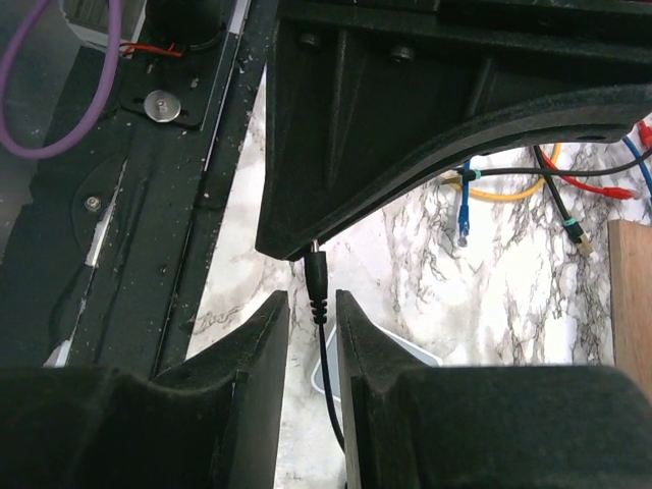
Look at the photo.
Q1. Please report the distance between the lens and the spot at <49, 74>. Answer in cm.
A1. 32.9 centimetres.

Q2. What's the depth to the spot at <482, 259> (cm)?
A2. 40.6 centimetres.

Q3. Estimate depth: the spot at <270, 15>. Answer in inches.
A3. 15.8 inches.

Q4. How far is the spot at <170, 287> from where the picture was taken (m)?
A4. 0.326 metres.

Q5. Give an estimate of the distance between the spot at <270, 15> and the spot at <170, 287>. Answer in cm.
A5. 28.6 centimetres.

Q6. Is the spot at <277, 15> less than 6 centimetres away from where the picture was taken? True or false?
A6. False.

